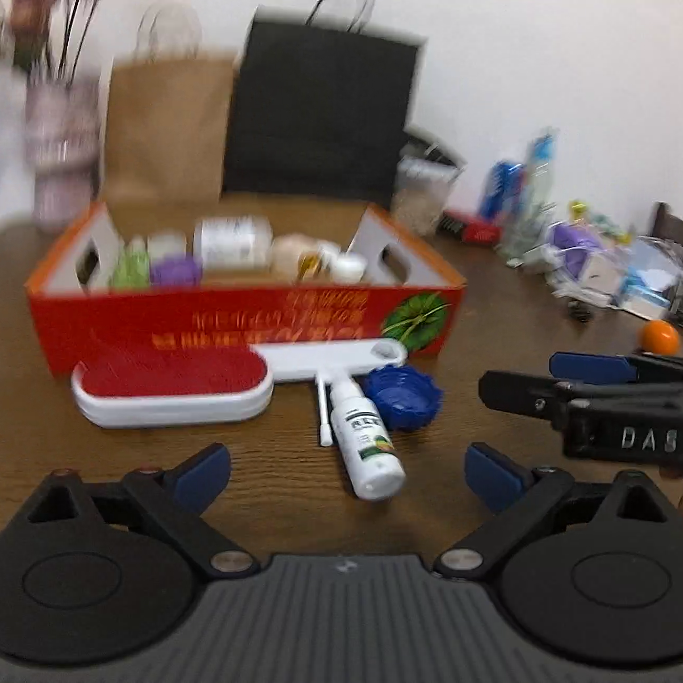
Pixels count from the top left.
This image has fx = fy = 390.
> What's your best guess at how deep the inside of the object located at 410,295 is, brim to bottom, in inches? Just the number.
2.7
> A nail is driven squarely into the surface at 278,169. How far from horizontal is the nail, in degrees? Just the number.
3
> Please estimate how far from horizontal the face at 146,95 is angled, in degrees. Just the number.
81
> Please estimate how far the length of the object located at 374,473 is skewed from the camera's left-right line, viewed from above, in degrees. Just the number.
70
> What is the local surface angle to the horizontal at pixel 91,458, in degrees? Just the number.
0
